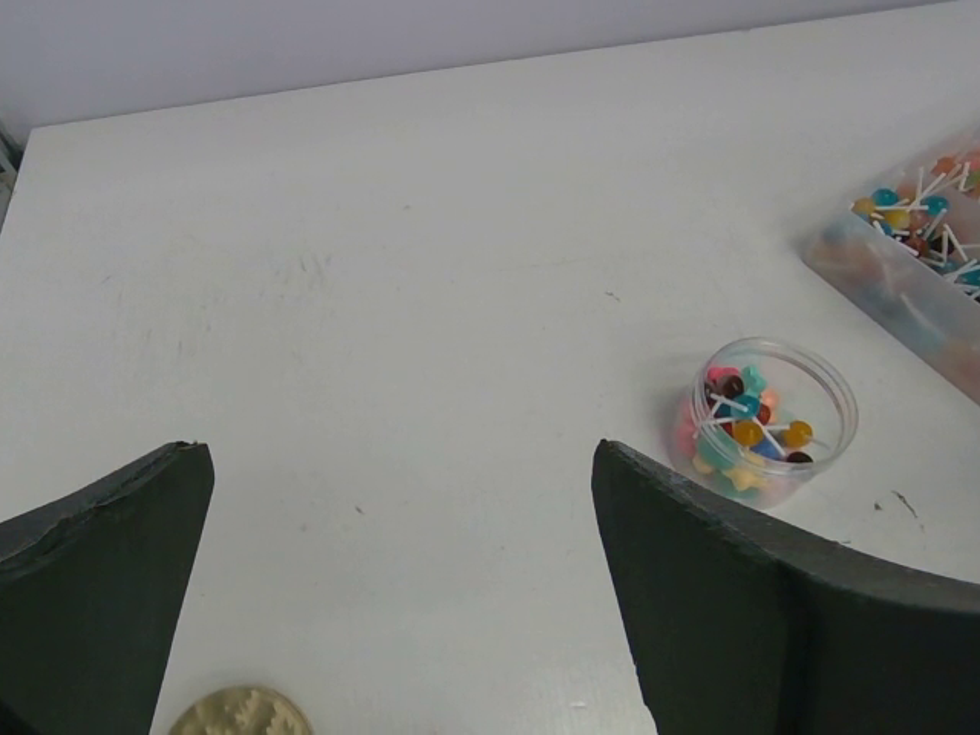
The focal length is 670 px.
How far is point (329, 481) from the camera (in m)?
0.424
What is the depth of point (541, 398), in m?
0.440
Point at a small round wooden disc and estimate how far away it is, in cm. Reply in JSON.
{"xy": [262, 705], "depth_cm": 35.2}
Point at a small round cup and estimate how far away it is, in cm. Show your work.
Location: (789, 389)
Edges: (691, 386), (837, 458)
Span in the image = √((837 - 691)² + (458 - 386)²) = 163 px
True span ≈ 9.4 cm
Distance = focal length × true span / span in the image = 670 × 9.4 / 163 = 38.6 cm
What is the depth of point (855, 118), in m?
0.550
